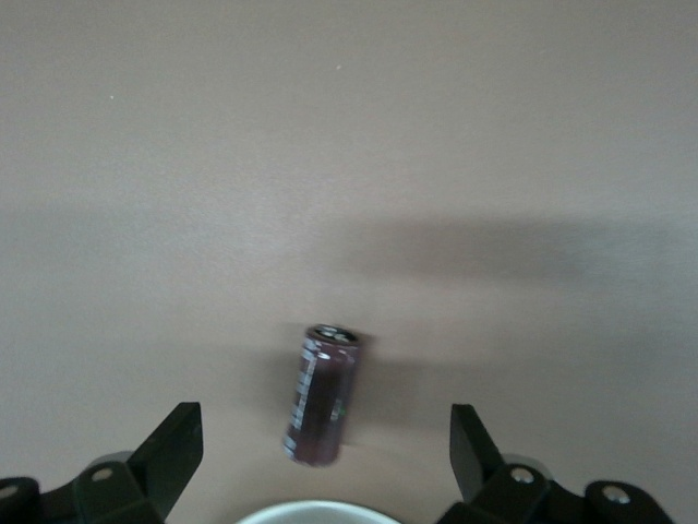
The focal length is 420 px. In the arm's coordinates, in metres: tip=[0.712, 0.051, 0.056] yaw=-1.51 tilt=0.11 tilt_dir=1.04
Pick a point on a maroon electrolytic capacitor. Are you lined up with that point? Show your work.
Maroon electrolytic capacitor: pixel (331, 348)
Going straight down, the gripper lands at: (337, 397)
Offset right in the picture ≈ -0.002 m
Offset up in the picture ≈ 0.023 m
Picture right, in the arm's axes = (cos(yaw), sin(yaw)) = (cos(-1.51), sin(-1.51)) = (0.061, -0.998)
Picture up, in the arm's axes = (-sin(yaw), cos(yaw)) = (0.998, 0.061)
Move = offset right * picture right + offset up * picture up = -0.002 * (0.061, -0.998) + 0.023 * (0.998, 0.061) = (0.023, 0.003) m
Target = tip + move = (0.712, 0.051) + (0.023, 0.003) = (0.735, 0.054) m
Length of the move = sqrt(0.023^2 + 0.003^2) = 0.023 m
Lined up (within 0.02 m)? 0.023 >= 0.02, so no
